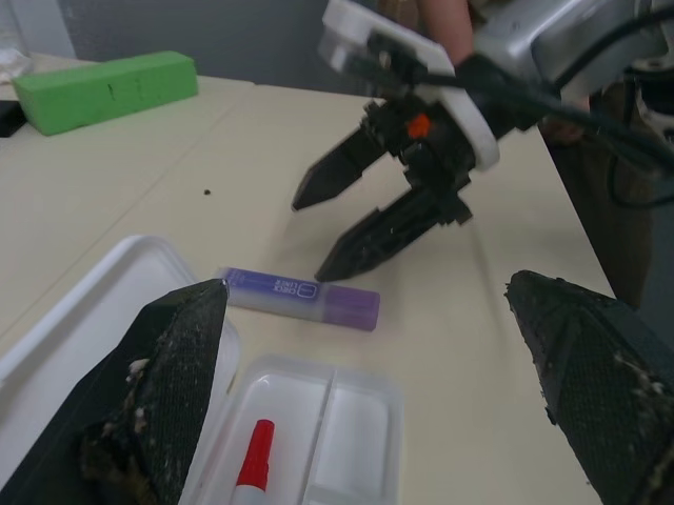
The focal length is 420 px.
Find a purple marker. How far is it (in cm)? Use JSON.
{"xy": [331, 304], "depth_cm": 25.7}
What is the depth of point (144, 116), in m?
0.515
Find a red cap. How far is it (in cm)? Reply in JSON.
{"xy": [254, 472], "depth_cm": 18.3}
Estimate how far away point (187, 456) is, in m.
0.075
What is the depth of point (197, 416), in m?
0.080
